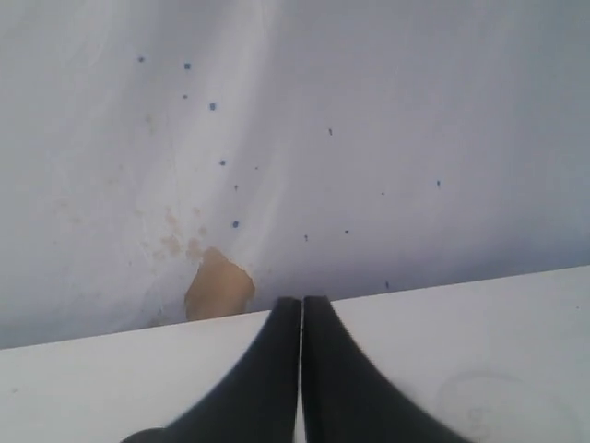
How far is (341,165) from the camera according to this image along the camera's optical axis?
27.48 inches

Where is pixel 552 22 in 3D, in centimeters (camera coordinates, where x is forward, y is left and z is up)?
(66.0, -37.3, 25.7)

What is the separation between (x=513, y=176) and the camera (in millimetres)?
745

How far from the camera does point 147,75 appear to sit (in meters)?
0.611

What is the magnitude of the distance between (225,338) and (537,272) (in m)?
0.525

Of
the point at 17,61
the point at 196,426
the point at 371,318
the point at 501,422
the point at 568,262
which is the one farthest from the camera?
the point at 568,262

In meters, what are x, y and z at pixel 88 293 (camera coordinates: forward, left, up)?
(0.717, 0.323, -0.145)

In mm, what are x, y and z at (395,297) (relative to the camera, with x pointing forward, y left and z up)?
(723, -162, -153)

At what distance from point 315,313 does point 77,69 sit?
23.70 inches

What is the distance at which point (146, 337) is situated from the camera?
0.680m

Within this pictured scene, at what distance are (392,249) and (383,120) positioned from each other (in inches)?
8.72

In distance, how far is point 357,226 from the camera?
0.740 metres

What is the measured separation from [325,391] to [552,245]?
857 mm

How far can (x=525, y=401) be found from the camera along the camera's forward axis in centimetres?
51.3

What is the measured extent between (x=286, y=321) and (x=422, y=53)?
628 mm

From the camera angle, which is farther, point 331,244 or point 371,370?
point 331,244

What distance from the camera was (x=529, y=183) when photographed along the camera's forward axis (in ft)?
2.469

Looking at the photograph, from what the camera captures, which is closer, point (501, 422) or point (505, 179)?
point (501, 422)

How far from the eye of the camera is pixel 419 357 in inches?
23.21

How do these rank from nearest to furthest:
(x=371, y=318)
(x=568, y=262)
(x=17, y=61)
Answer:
(x=17, y=61)
(x=371, y=318)
(x=568, y=262)

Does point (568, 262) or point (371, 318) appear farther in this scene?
point (568, 262)

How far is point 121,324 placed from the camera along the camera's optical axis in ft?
2.445

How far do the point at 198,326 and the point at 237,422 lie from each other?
669 mm
